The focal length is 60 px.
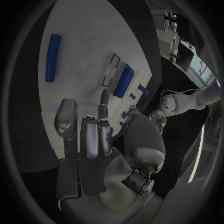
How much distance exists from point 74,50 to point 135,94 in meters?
0.248

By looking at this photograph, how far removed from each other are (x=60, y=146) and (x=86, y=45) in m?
0.230

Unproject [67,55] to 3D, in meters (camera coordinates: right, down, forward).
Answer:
(-0.063, -0.067, 0.065)

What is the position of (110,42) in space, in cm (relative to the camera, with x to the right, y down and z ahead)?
(0.1, -10.4, 8.9)

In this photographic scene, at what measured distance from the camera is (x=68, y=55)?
0.216 feet

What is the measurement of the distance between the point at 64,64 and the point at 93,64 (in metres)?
0.049

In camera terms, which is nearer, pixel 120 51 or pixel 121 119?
pixel 120 51

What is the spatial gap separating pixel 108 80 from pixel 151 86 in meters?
0.357

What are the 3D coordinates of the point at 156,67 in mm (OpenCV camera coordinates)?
(258, -199, 262)

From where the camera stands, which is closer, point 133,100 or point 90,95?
point 90,95

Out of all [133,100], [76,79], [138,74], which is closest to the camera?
[76,79]

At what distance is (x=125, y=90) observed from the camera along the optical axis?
14.7cm

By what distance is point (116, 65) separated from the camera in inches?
4.51

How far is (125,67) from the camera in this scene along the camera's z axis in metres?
0.123

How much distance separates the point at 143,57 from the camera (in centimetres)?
15.9

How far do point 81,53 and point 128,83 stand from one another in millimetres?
110

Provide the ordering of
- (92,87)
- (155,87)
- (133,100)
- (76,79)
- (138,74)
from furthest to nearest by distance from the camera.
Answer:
(155,87) → (133,100) → (138,74) → (92,87) → (76,79)

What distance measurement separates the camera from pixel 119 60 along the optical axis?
0.362ft

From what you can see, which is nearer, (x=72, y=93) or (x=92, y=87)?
(x=72, y=93)

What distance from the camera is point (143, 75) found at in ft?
0.709

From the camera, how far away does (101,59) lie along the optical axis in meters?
0.101

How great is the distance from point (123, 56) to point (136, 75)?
0.089 metres

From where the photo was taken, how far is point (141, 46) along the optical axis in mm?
130
